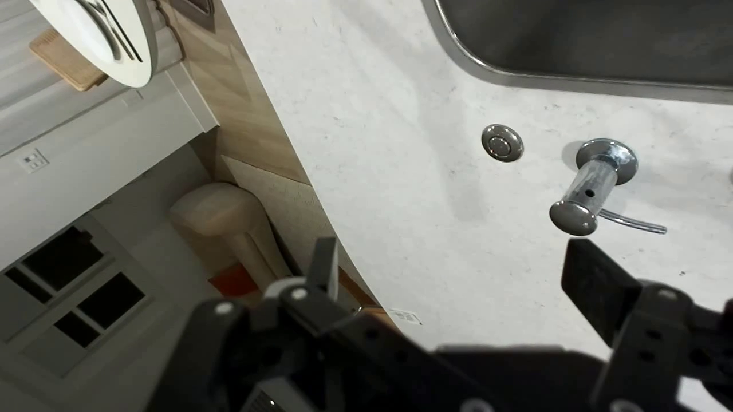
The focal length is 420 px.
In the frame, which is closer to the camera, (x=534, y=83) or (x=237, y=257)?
(x=534, y=83)

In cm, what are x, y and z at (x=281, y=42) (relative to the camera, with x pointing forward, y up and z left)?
(57.9, 22.7, 12.1)

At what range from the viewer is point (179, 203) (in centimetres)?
454.5

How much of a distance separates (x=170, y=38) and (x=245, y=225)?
1987 mm

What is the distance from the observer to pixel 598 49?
1.128 feet

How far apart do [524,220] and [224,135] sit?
3.930m

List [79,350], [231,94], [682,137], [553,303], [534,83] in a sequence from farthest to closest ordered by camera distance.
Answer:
[79,350] → [231,94] → [553,303] → [534,83] → [682,137]

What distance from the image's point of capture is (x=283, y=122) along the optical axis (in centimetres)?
73.5

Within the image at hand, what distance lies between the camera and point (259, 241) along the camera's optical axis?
184.11 inches

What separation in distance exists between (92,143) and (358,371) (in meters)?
3.838

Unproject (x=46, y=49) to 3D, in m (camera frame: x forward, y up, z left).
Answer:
(2.431, 0.914, 1.865)

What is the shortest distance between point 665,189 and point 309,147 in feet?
1.723

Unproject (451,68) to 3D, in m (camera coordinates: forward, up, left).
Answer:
(0.423, 0.140, -0.083)

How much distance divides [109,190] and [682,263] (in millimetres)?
3900

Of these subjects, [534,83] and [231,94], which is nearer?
[534,83]

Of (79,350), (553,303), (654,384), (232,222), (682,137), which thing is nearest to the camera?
(654,384)

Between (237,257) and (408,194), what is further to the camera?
(237,257)

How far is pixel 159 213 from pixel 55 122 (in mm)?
2304

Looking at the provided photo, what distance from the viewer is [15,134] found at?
280.1 cm

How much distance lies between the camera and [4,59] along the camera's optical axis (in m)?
2.628

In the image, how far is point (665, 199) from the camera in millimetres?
368

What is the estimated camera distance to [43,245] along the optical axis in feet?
15.465

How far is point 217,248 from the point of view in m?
5.113
